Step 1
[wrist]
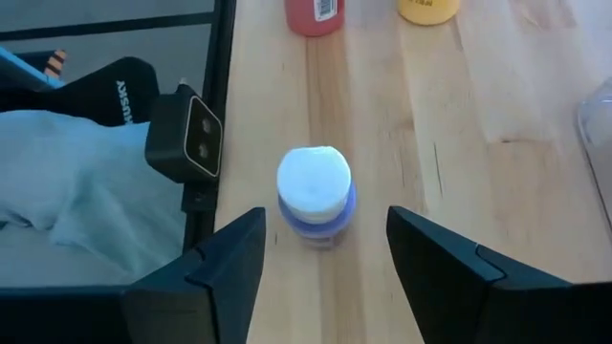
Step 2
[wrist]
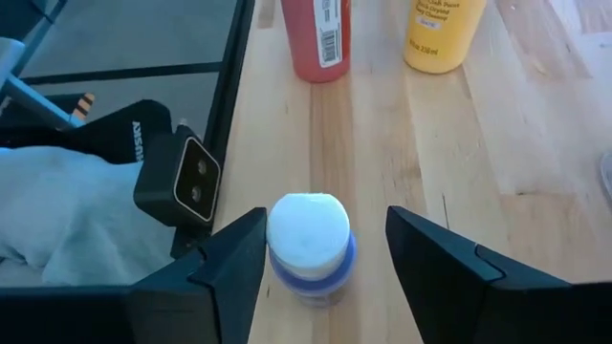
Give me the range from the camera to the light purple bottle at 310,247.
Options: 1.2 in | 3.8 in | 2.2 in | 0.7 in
3.8 in
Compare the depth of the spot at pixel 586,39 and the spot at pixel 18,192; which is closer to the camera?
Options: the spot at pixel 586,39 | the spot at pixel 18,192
the spot at pixel 586,39
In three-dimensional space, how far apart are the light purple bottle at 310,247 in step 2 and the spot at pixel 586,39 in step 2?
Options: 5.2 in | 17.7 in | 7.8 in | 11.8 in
11.8 in
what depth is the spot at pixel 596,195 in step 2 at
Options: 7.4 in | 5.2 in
7.4 in
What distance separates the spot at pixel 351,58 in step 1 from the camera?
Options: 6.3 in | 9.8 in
9.8 in
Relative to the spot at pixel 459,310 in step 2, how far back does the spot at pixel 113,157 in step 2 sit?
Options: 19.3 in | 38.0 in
19.3 in
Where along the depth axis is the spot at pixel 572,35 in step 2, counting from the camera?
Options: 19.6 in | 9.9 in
9.9 in
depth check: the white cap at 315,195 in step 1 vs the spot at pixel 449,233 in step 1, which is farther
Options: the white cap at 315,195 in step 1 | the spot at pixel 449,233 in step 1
the white cap at 315,195 in step 1
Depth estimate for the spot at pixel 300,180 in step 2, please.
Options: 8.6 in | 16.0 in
8.6 in
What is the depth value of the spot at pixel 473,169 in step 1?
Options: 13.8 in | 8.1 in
8.1 in
